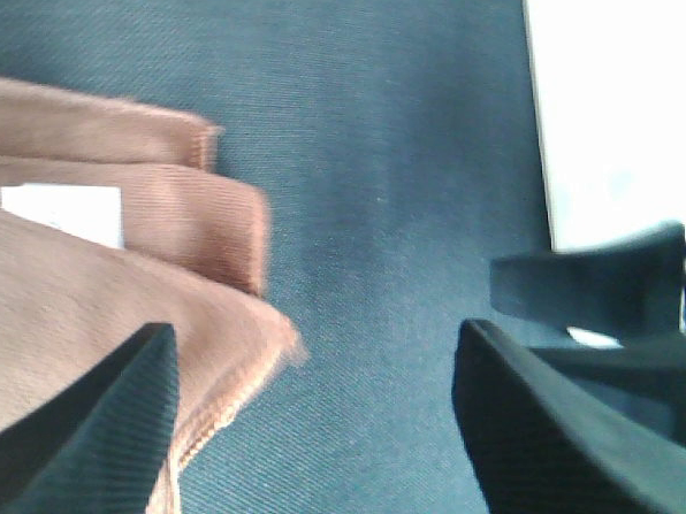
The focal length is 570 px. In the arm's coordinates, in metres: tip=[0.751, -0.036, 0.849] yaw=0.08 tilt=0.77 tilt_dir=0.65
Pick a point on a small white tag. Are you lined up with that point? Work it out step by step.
Small white tag: at (85, 212)
Where the gripper would land, going straight down: (117, 304)
Offset right in the image ~ -0.009 m
Offset up in the image ~ 0.032 m
Image right, in the arm's axes = (cos(yaw), sin(yaw)) = (cos(0.08), sin(0.08)) = (0.997, 0.080)
Image up, in the arm's axes = (-sin(yaw), cos(yaw)) = (-0.080, 0.997)
Move = offset right * image right + offset up * image up = -0.009 * (0.997, 0.080) + 0.032 * (-0.080, 0.997) = (-0.012, 0.031) m
Target = tip + move = (0.751, -0.036) + (-0.012, 0.031) = (0.739, -0.005) m
Distance to move = sqrt((-0.012)**2 + 0.031**2) = 0.033 m
Lined up (within 0.02 m)? 0.033 >= 0.02, so no
